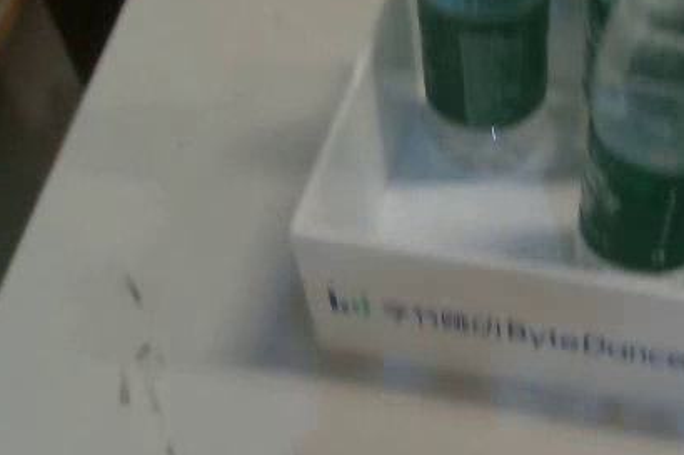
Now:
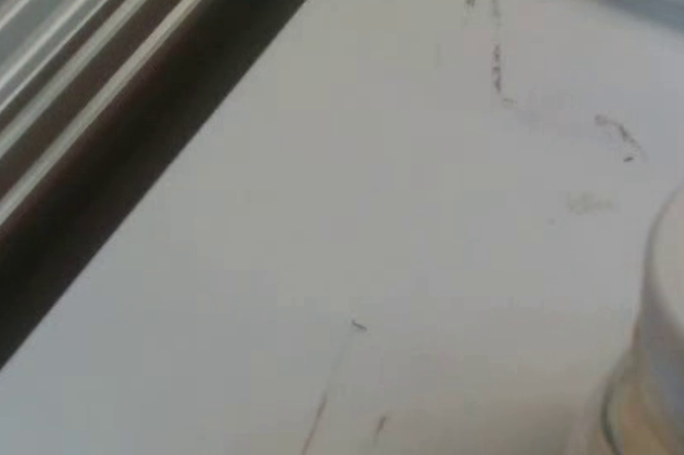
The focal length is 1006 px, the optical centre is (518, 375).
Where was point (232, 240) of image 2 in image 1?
out of view
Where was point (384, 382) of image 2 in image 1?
out of view
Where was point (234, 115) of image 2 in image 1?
out of view
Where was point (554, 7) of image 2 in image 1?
[218, 386]
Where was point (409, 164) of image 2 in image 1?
out of view
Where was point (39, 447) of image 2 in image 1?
out of view
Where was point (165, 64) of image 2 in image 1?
out of view
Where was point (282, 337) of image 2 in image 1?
out of view
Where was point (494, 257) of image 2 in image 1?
out of view
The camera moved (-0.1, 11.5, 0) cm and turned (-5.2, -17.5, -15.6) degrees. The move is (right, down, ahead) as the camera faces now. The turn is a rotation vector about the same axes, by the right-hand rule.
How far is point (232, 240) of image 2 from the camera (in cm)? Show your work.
Match in image 1: out of view, so can't triangulate
Estimated depth ≈ 41.4 cm
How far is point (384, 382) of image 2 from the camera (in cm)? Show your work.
Match in image 1: out of view, so can't triangulate
Estimated depth ≈ 37.4 cm
